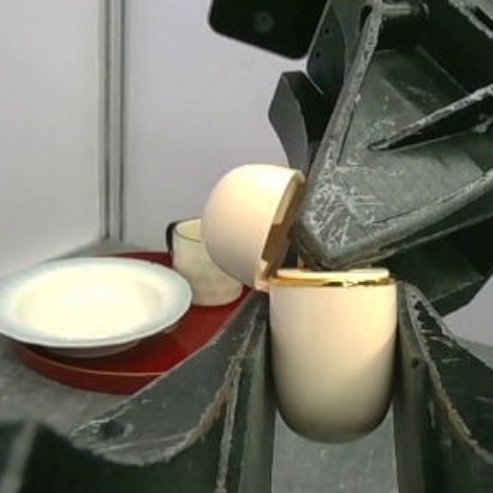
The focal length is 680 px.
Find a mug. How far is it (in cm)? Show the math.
Location: (212, 289)
Endpoints: (174, 224), (223, 304)
Size in the image = √((223 - 174)² + (304 - 224)²) = 94 px
Real size ≈ 11.3 cm
Depth = focal length · real size / size in the image = 680 · 11.3 / 94 = 81.7 cm
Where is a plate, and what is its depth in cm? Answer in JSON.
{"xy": [93, 306], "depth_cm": 74.2}
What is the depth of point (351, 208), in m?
0.137
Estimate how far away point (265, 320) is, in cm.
12.4
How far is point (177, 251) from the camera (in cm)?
79.4
